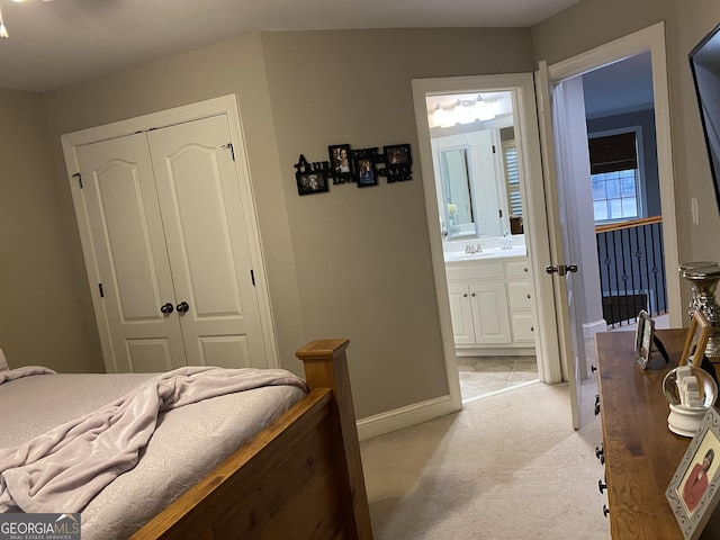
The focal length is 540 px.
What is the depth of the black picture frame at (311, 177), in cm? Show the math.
Opposite edges: (302, 154), (302, 196)
True size ≈ 23.4 cm
Size in pixels = 196 - 154 = 42 px
Depth = focal length · true size / size in pixels = 540 · 23.4 / 42 = 300.9 cm
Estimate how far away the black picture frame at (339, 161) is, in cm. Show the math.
Opposite edges: (339, 144), (343, 183)
True size ≈ 22.0 cm
Size in pixels = √((343 - 339)² + (183 - 144)²) = 39 px
Depth = focal length · true size / size in pixels = 540 · 22.0 / 39 = 304.6 cm
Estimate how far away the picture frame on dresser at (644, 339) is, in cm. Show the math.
Opposite edges: (646, 311), (641, 368)
True size ≈ 17.3 cm
Size in pixels = √((646 - 641)² + (368 - 311)²) = 57 px
Depth = focal length · true size / size in pixels = 540 · 17.3 / 57 = 163.9 cm
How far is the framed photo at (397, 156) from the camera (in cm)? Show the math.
Opposite edges: (383, 154), (412, 154)
True size ≈ 16.7 cm
Size in pixels = 412 - 383 = 29 px
Depth = focal length · true size / size in pixels = 540 · 16.7 / 29 = 311.0 cm
